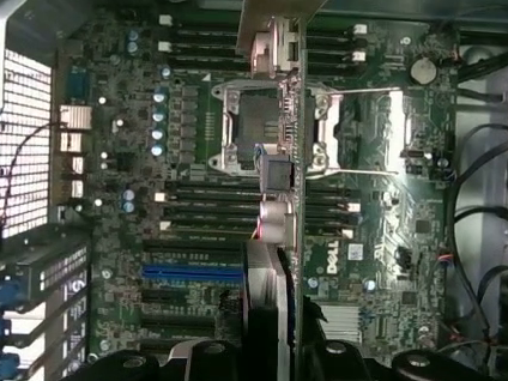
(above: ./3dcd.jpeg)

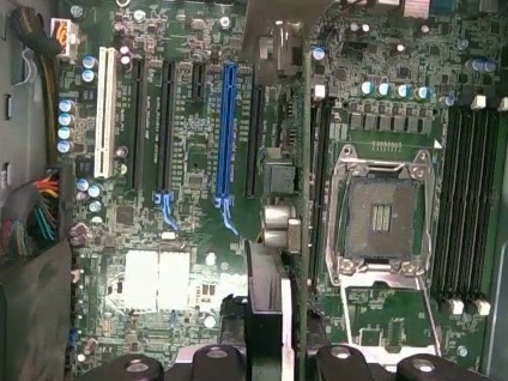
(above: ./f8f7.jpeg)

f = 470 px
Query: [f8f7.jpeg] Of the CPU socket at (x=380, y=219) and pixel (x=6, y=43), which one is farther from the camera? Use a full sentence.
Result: Given pixel (x=6, y=43) and the CPU socket at (x=380, y=219), the farther one from the lens is the CPU socket at (x=380, y=219).
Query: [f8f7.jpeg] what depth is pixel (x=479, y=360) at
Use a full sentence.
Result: Seen from the camera, pixel (x=479, y=360) lies at a depth of 36.6 cm.
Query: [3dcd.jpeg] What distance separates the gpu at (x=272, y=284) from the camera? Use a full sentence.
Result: The range from the camera to the gpu at (x=272, y=284) is 13.2 cm.
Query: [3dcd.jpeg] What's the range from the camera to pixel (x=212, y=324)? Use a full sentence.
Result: Looking through the camera, pixel (x=212, y=324) is about 38.1 cm away.
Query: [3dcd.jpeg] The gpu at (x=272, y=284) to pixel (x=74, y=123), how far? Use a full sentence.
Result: The direct distance between the gpu at (x=272, y=284) and pixel (x=74, y=123) works out to 25.9 cm.
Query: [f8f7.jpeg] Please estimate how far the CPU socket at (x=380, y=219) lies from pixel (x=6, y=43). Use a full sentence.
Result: The straight-line distance between the CPU socket at (x=380, y=219) and pixel (x=6, y=43) is 26.5 cm.
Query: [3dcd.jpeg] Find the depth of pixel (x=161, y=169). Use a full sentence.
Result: Relative to the camera, pixel (x=161, y=169) sits at a depth of 37.2 cm.
